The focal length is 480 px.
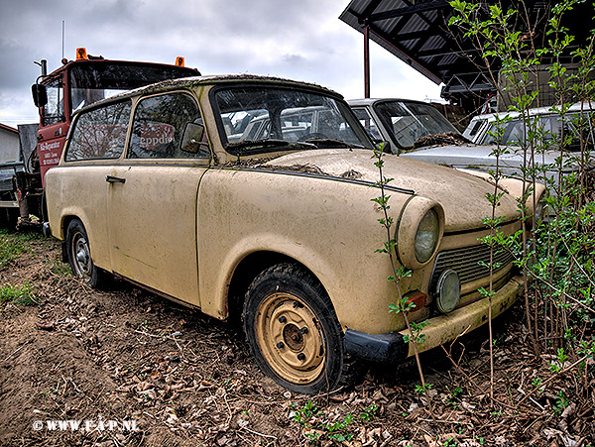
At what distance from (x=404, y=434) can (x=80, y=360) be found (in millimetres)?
2117

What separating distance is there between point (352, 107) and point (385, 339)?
4031mm

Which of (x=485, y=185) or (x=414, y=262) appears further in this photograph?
(x=485, y=185)

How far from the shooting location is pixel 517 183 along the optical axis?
3451 mm

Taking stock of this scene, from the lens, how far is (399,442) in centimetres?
223

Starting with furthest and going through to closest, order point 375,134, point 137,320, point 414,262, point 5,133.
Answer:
point 5,133 > point 375,134 > point 137,320 > point 414,262

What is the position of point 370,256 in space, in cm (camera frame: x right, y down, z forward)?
(34, 15, 219)

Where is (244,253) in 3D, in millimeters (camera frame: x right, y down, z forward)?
(-299, 167, 2684)

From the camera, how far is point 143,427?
2.44m

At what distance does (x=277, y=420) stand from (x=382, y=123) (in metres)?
4.04

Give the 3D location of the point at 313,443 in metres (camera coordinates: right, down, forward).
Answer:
(0.08, 1.05, 2.27)

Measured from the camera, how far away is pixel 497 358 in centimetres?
282

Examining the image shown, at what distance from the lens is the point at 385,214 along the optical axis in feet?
7.02

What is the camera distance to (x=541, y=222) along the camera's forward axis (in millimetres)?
2594

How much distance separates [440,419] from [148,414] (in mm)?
1516

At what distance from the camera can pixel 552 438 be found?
2.10 m

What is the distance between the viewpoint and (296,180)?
2.53m

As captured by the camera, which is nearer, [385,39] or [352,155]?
[352,155]

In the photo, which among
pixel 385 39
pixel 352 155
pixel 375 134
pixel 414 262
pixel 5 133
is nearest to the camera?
pixel 414 262

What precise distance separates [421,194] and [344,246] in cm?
58

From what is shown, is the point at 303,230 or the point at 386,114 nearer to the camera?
the point at 303,230

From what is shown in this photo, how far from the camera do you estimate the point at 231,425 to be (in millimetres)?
2447

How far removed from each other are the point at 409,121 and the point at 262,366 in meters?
4.07
